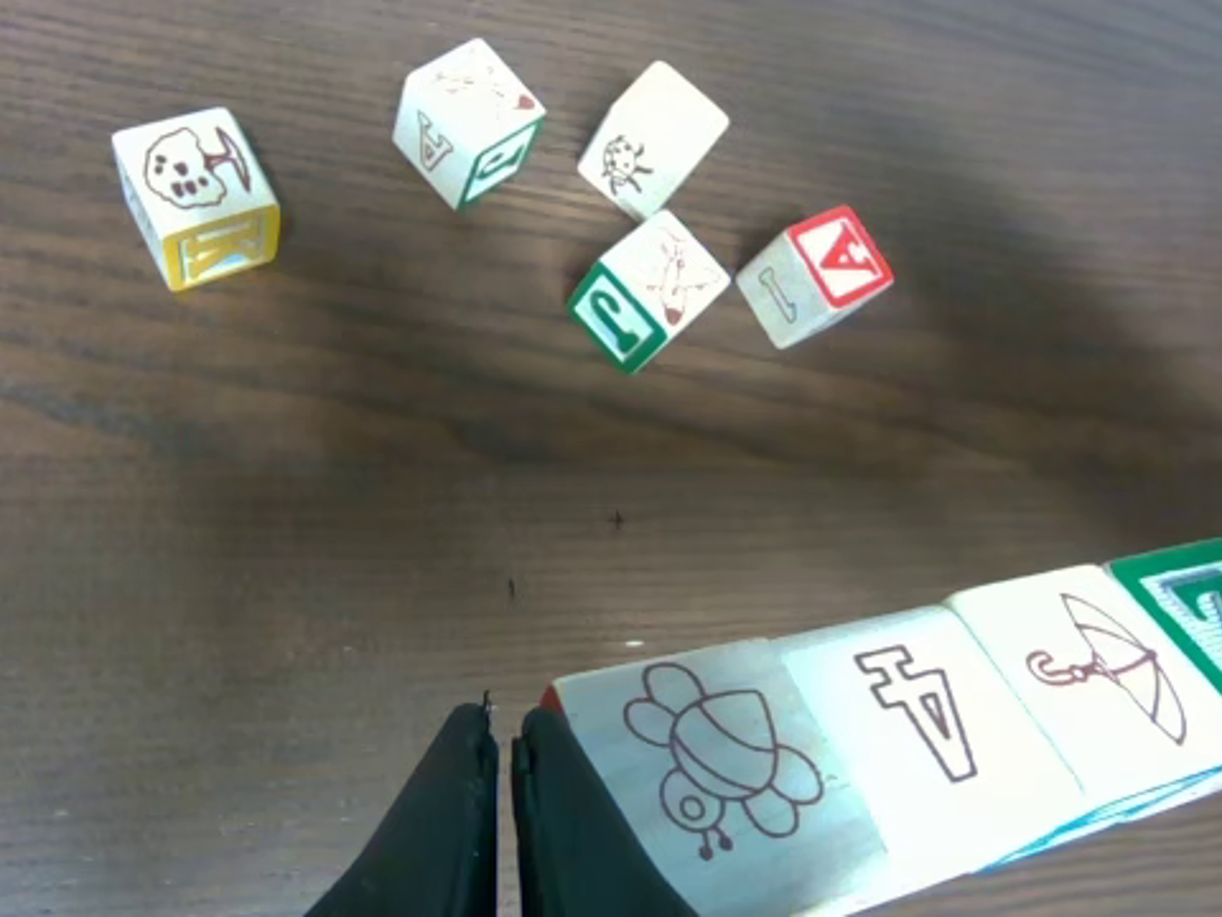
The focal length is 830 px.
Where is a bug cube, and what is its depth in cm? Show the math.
Pixel: (665, 123)
Edge pixels: (612, 110), (689, 173)
Size in pixels = √((689 − 612)² + (173 − 110)²) = 99 px
Physical size ≈ 3.0 cm
Depth = focal length × physical size / size in pixels = 830 × 3.0 / 99 = 25.2 cm
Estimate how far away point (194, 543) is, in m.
0.205
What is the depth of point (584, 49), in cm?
28.9
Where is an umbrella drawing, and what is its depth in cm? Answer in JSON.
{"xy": [1123, 661], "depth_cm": 11.2}
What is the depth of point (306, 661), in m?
0.204
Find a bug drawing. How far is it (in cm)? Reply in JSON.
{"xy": [744, 773], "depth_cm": 9.2}
